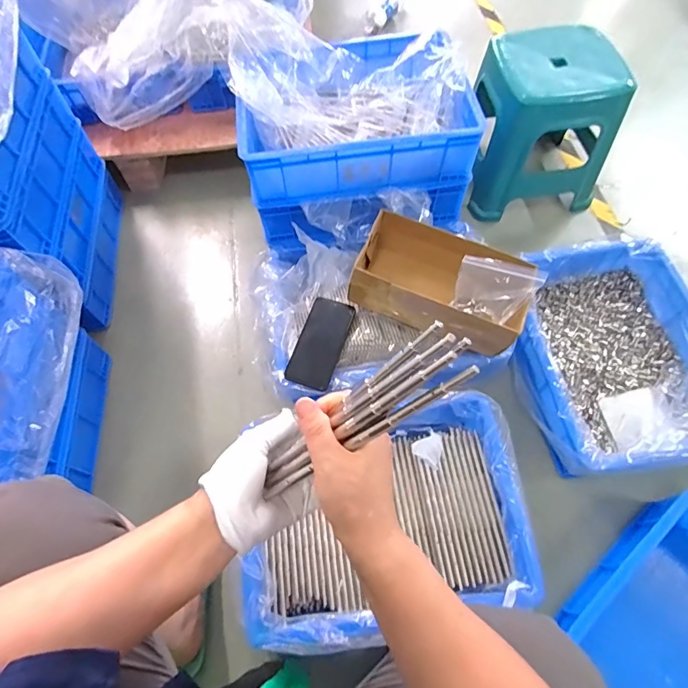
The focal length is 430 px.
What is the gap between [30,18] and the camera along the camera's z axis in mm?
1029

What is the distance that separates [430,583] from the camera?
0.279 m

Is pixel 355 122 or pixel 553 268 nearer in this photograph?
pixel 355 122

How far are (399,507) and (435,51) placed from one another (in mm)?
785

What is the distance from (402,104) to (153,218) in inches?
26.53

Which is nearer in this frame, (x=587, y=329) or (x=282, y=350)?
(x=282, y=350)

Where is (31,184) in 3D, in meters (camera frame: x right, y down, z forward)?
(-0.524, -0.268, 0.726)

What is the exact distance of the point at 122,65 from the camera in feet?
2.955

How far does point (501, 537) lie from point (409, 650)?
1.355 ft

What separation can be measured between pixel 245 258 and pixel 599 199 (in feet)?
2.856

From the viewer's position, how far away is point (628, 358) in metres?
0.828

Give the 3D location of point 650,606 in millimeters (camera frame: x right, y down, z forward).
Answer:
(475, 407, 671)

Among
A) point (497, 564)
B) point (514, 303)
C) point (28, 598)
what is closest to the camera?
point (28, 598)

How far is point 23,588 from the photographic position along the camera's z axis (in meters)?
0.293

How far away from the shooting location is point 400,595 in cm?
28.0

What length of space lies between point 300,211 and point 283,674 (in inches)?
29.22

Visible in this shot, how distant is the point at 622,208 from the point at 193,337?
1.037 meters

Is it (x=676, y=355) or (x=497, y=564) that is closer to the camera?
(x=497, y=564)

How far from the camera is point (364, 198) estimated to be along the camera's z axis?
79.0 cm

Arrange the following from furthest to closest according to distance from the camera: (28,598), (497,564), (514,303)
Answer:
(514,303)
(497,564)
(28,598)

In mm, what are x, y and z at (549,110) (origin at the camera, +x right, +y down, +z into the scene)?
(387, -440, 817)

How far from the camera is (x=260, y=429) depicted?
0.369 meters

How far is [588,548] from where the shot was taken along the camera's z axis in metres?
0.711
